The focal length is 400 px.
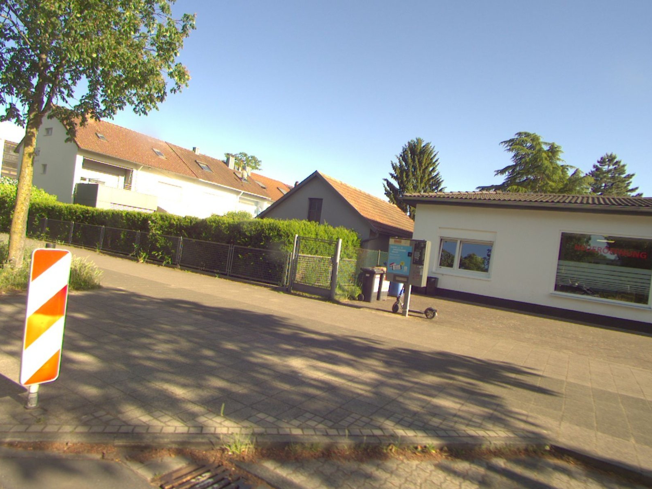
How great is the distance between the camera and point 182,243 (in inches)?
560

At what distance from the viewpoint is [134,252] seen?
15389mm

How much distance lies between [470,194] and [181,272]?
11.2m

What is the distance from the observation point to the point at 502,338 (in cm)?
837

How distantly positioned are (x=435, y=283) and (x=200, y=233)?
8323mm

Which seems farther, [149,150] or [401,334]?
[149,150]

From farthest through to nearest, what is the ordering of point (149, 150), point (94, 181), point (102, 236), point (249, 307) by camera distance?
point (149, 150), point (94, 181), point (102, 236), point (249, 307)

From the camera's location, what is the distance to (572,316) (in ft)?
39.2

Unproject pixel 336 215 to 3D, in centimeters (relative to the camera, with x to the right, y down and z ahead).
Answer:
(42, -115, 1658)

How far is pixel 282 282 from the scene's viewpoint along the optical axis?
38.5 feet

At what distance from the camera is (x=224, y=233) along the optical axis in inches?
519

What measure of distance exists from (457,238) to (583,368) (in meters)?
7.78

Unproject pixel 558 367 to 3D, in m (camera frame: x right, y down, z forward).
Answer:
(3.75, 1.91, 6.44)

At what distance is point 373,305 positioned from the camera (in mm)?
10779

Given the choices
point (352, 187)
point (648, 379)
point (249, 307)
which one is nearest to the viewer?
point (648, 379)

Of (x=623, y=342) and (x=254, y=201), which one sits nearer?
(x=623, y=342)

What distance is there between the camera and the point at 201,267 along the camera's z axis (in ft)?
45.1

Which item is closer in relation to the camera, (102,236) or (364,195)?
(102,236)

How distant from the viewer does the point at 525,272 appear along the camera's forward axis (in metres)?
12.7

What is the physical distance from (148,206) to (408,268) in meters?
24.4

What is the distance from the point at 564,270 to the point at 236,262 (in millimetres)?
10110

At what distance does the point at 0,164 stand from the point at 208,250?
50346 millimetres

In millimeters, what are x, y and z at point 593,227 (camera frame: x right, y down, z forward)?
(7890, -489, 11866)
